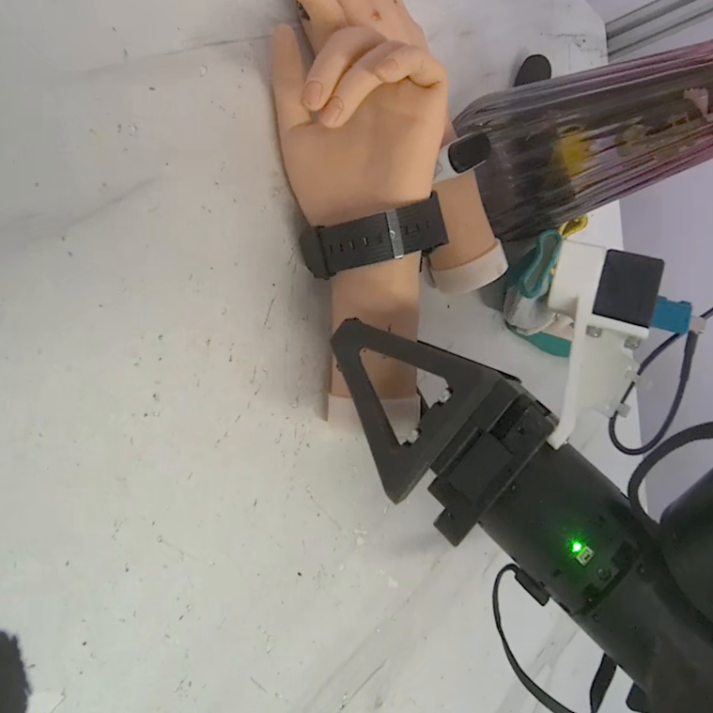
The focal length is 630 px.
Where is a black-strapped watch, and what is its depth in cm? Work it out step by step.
Location: (379, 238)
Edge pixels: (303, 256), (442, 220)
Apparent span = √((442 − 303)² + (256 − 220)²) = 144 px
Real span ≈ 7.8 cm
Distance from the camera = focal length × real span / apparent span = 630 × 7.8 / 144 = 34.1 cm
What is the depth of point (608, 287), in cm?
29.6
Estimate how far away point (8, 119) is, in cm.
24.9
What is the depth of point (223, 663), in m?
0.283
